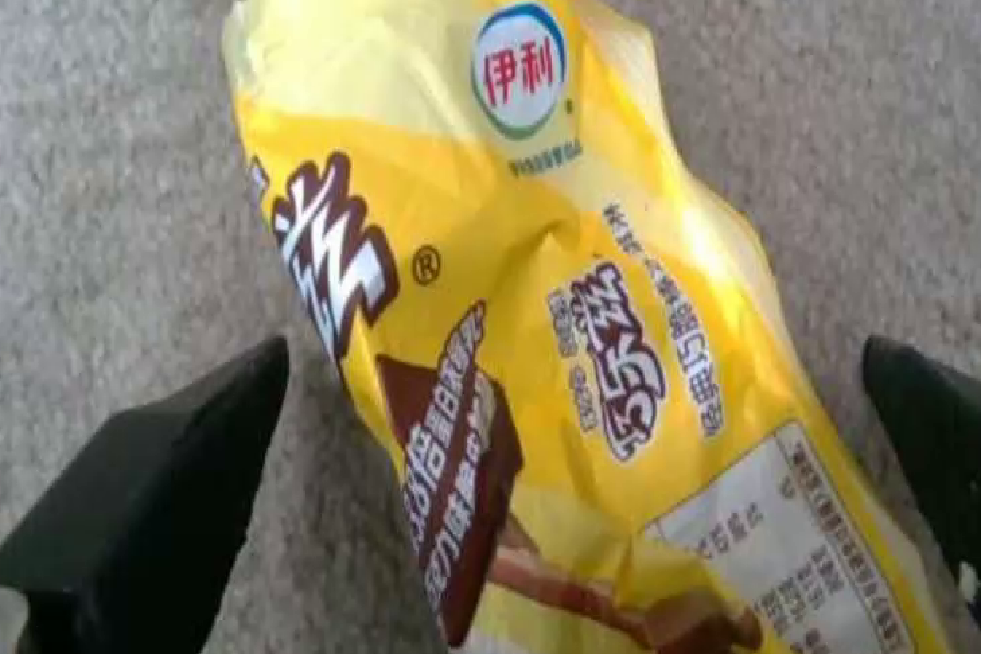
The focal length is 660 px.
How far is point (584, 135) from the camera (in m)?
0.111
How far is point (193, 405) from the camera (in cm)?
9.4
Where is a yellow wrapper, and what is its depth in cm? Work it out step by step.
Position in the image: (542, 310)
Edges: (403, 502), (780, 311)
Size in pixels = sqrt((780 - 403)**2 + (502 - 311)**2) = 423 px
True size ~ 6.8 cm
Depth = focal length * true size / size in pixels = 660 * 6.8 / 423 = 10.6 cm
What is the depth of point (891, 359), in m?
0.114
